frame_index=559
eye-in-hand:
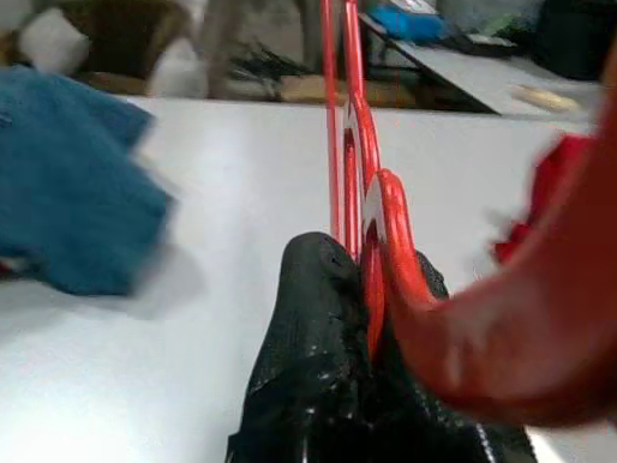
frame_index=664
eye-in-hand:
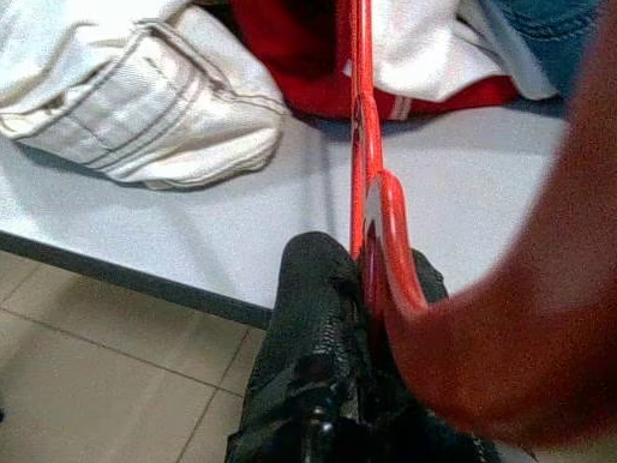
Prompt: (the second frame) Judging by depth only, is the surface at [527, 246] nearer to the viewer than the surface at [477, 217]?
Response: Yep.

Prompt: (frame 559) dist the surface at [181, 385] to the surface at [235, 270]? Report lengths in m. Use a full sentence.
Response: The surface at [235, 270] lies at a distance from the surface at [181, 385] of about 0.103 m.

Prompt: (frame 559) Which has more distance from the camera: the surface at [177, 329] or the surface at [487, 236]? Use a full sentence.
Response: Comparing the surface at [177, 329] and the surface at [487, 236], the more distant object is the surface at [487, 236].

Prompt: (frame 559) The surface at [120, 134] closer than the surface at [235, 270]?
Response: Nope.

